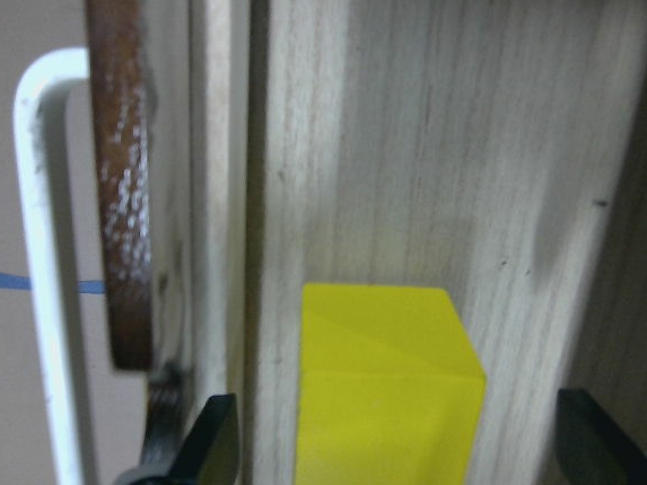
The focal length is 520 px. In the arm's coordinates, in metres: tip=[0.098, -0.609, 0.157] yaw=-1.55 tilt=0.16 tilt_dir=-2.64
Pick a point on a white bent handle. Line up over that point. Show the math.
White bent handle: pixel (47, 81)
Spot straight below the gripper: (393, 403)
Offset right in the picture ~ -0.084 m
Offset up in the picture ~ 0.098 m
Picture right, in the arm's axes = (cos(yaw), sin(yaw)) = (cos(-1.55), sin(-1.55)) = (0.021, -1.000)
Picture up, in the arm's axes = (-sin(yaw), cos(yaw)) = (1.000, 0.021)
Move = offset right * picture right + offset up * picture up = -0.084 * (0.021, -1.000) + 0.098 * (1.000, 0.021) = (0.096, 0.086) m
Target = tip + move = (0.098, -0.609) + (0.096, 0.086) = (0.194, -0.523) m
Length of the move = sqrt(0.096**2 + 0.086**2) = 0.129 m
Lined up already (within 0.02 m)? 0.129 >= 0.02, so no
